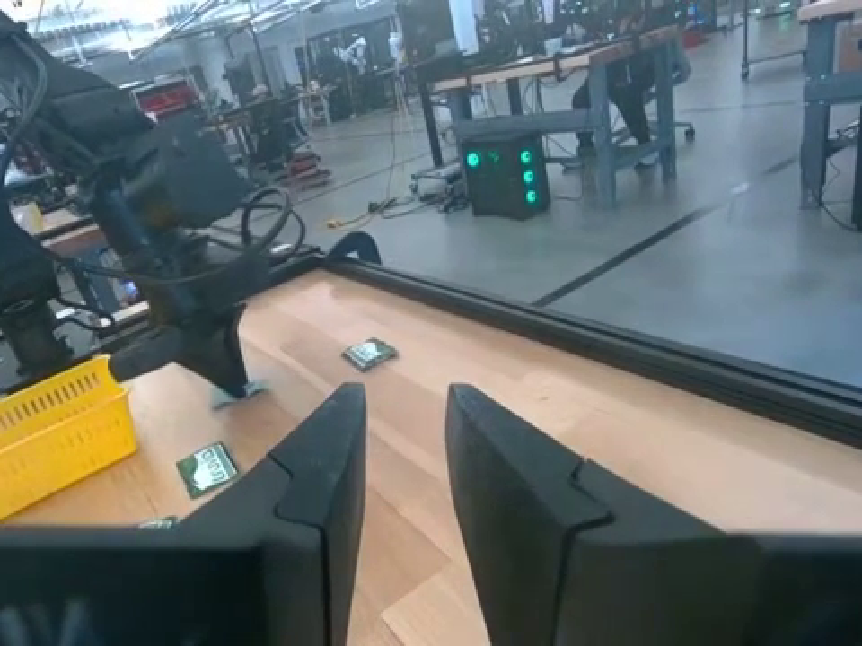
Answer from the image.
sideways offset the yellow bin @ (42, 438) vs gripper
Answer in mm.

244 millimeters to the left

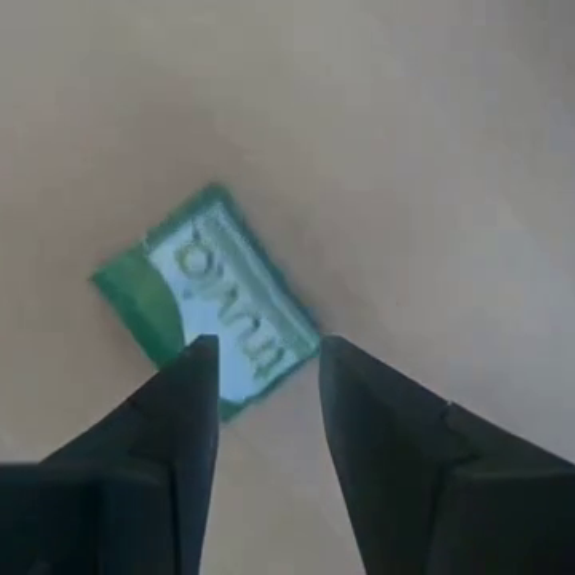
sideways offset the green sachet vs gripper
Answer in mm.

16 millimeters to the left

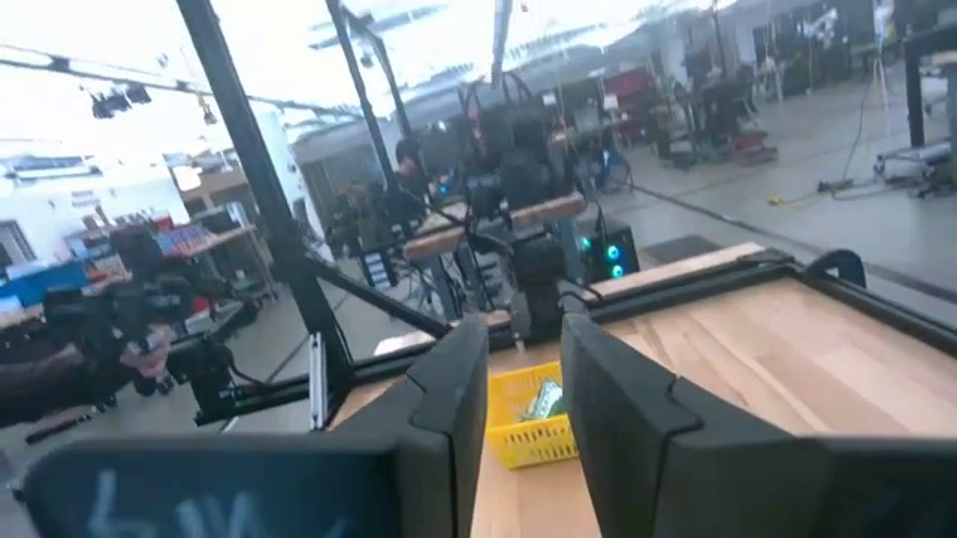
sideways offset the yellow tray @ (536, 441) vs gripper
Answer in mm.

46 millimeters to the right

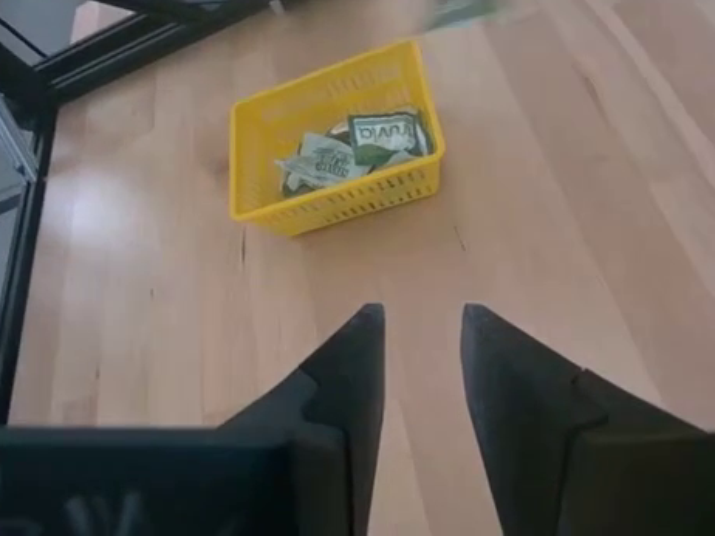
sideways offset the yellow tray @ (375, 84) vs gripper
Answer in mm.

9 millimeters to the left

